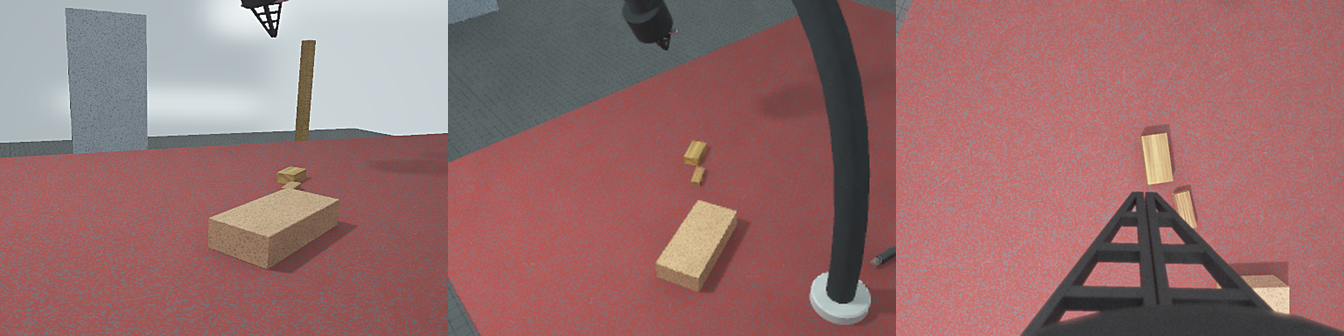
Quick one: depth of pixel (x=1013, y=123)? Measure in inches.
13.9 inches
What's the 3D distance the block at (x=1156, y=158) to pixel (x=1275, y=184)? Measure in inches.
6.8 inches
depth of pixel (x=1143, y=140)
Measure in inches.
13.5 inches
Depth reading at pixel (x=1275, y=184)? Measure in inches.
14.6 inches
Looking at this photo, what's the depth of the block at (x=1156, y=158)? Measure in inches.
13.5 inches
